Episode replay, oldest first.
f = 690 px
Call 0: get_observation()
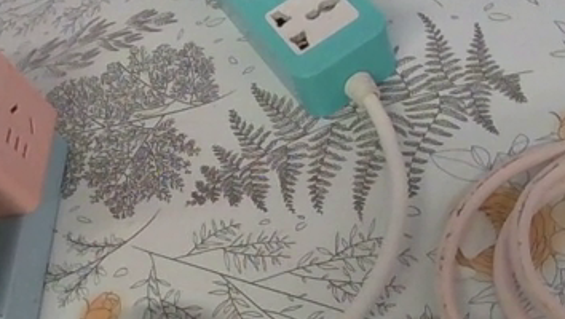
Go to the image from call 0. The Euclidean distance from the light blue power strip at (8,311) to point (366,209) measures 16.1 centimeters.
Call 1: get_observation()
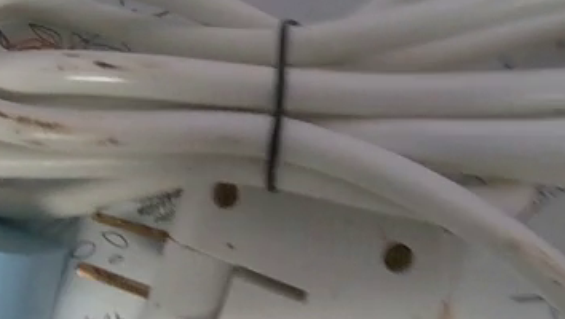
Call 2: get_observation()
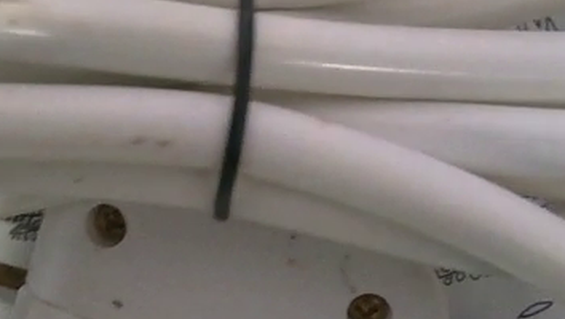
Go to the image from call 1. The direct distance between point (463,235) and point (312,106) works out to 3.2 centimeters.
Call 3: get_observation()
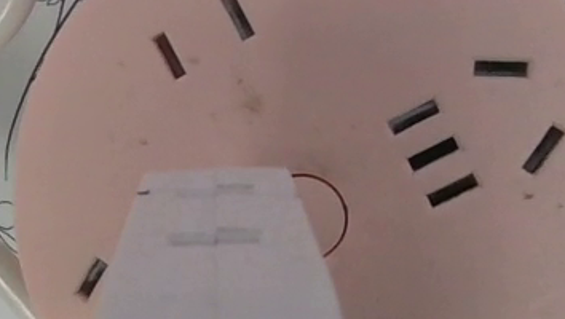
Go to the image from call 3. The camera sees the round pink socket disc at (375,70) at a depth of 10.5 centimeters.
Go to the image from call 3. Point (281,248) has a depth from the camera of 7.3 centimeters.
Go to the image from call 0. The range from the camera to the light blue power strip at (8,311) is 28.8 centimeters.
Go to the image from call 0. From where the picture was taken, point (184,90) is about 35.9 centimeters away.
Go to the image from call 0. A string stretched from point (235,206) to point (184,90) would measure 8.0 centimeters.
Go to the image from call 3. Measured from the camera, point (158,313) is 6.3 centimeters away.
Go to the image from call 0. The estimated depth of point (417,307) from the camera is 26.7 centimeters.
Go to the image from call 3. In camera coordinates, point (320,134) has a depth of 10.6 centimeters.
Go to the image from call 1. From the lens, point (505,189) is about 12.1 centimeters away.
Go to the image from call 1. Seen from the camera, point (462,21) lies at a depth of 11.8 centimeters.
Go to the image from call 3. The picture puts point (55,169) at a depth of 11.1 centimeters.
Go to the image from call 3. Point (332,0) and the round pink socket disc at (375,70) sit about 1.2 centimeters from each other.
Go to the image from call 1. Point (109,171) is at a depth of 12.1 centimeters.
